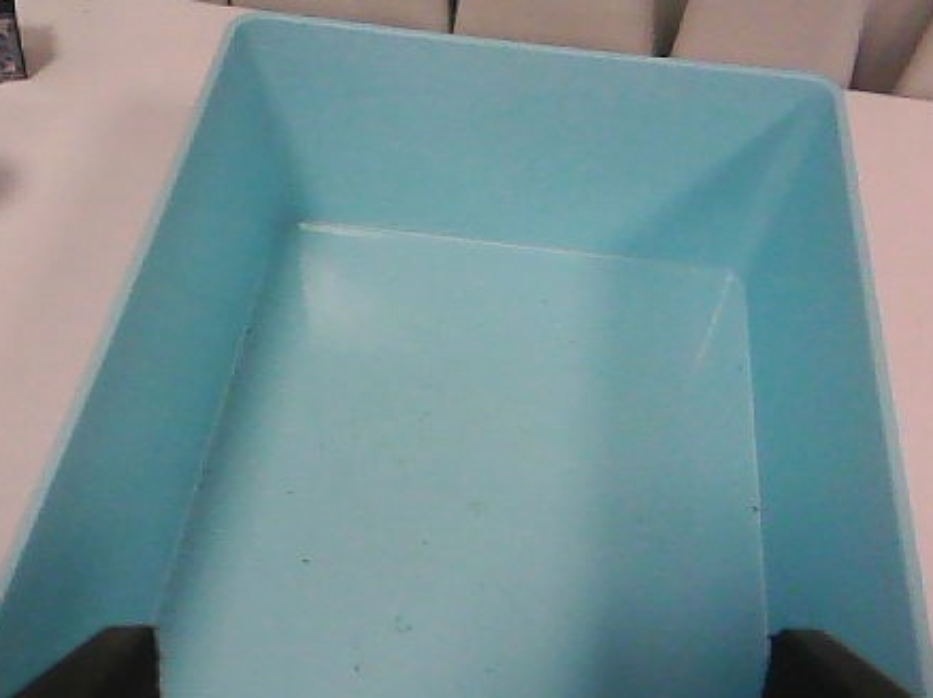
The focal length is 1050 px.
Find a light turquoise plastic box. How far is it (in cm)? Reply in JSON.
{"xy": [482, 422], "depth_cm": 42.2}
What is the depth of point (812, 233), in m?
0.39
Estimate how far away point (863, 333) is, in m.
0.33
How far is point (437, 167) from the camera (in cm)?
45.0
